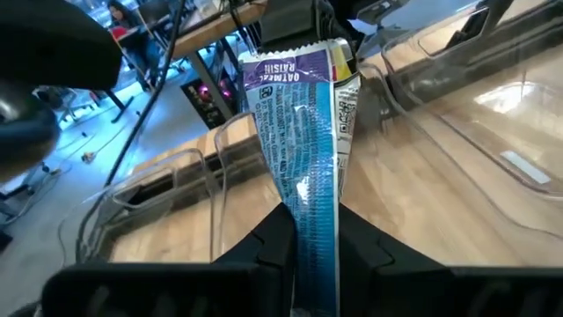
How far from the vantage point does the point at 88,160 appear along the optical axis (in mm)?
3215

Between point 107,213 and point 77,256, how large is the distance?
67mm

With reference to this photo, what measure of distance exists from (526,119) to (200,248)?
0.369m

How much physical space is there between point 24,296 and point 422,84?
101.13 inches

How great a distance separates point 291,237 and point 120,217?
0.419 m

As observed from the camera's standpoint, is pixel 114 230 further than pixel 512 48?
Yes

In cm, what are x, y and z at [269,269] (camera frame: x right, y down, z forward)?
(-0.3, 2.1, 5.6)

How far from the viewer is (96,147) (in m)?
3.425

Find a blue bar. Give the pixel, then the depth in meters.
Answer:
(303,176), 0.085 meters

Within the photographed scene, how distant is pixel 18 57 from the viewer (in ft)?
0.351

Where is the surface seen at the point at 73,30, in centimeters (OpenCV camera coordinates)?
(-8.4, -5.3, 11.3)

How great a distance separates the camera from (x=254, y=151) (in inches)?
15.84

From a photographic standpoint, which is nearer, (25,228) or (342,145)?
(342,145)

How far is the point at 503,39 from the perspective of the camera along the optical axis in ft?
1.073

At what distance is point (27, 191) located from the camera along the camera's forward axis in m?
3.215

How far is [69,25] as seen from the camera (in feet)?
0.367

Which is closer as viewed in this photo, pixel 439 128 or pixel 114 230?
pixel 439 128

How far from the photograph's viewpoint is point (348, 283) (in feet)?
0.230
